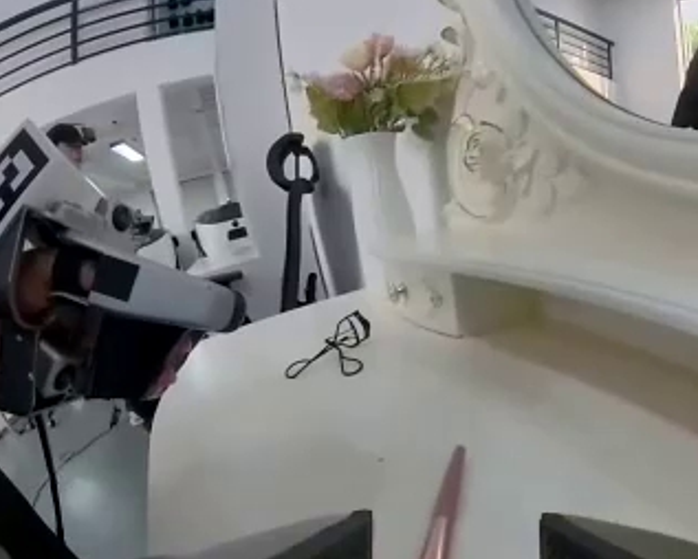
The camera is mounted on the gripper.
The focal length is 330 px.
**Checking: how far is point <366, 498> from my camera right now in cm? A rough figure will do. Leave out the unit.**
16

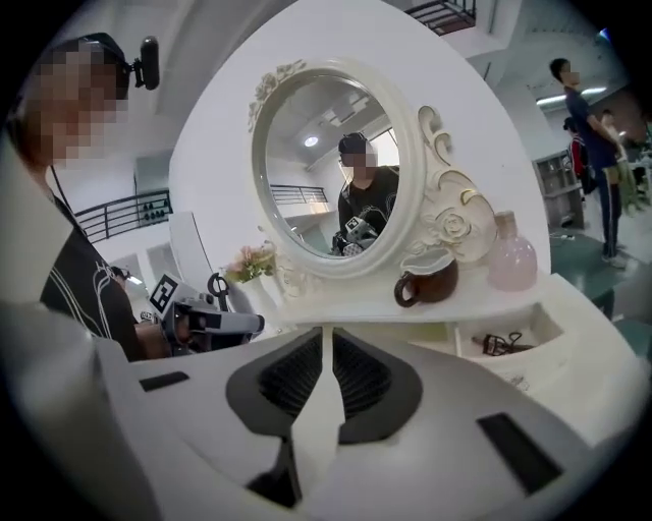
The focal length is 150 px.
**Checking: how far is point <182, 264> from my camera right now in cm? A rough figure will do. Leave out the unit.**
117

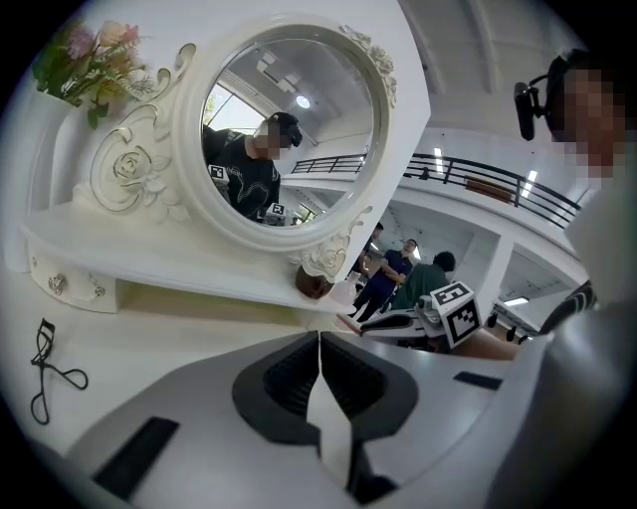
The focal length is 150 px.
**Checking: how far is point <438, 144> from my camera right now in cm? A rough figure will do. Leave out the unit.**
294

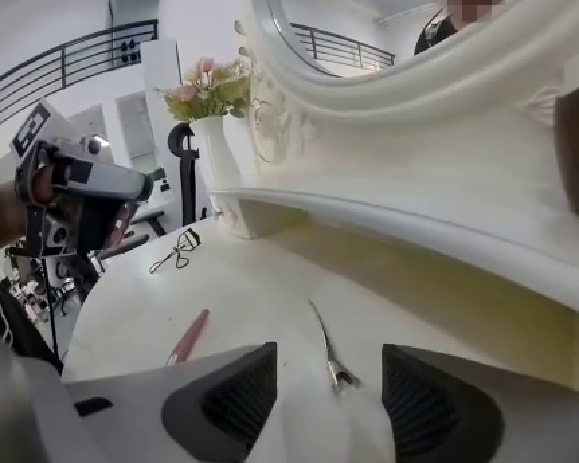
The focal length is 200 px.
**Checking: how far is point <461, 274> from my camera right now in cm? A rough figure will do. Leave out the unit.**
14

